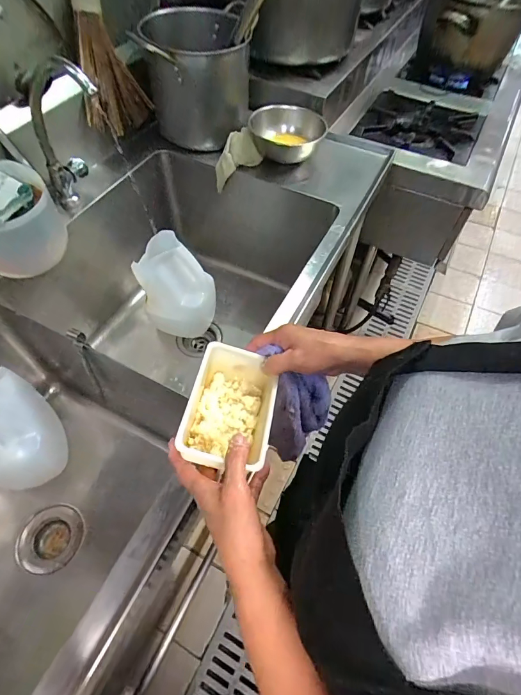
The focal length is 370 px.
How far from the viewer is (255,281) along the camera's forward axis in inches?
41.47

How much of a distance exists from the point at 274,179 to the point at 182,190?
0.766ft

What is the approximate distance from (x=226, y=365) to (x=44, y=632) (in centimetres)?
58.6

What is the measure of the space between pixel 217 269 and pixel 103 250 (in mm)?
327

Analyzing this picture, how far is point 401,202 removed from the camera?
0.98 metres

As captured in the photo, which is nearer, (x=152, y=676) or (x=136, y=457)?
(x=136, y=457)

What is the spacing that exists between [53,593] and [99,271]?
0.66 m

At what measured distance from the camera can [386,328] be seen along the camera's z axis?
1.65 metres

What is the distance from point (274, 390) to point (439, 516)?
0.812ft

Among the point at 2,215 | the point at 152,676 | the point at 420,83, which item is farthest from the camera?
the point at 420,83

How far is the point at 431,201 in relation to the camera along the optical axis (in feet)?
3.18

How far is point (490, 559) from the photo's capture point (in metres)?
0.17

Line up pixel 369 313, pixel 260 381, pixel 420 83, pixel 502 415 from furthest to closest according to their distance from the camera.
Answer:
pixel 369 313 → pixel 420 83 → pixel 260 381 → pixel 502 415

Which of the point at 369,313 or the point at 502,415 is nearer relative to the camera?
the point at 502,415

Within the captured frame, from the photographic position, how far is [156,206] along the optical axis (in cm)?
96.5

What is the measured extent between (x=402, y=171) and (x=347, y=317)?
2.271 feet

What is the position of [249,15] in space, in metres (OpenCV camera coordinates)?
(-0.019, -0.596, 0.672)

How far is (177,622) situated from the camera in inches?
41.82

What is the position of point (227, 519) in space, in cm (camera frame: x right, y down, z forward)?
(-2.9, 15.0, 32.7)

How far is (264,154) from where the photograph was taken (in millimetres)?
827

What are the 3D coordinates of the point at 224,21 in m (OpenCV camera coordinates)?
(-0.076, -0.686, 0.787)

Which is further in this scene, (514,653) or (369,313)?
(369,313)

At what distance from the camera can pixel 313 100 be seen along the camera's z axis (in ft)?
2.91
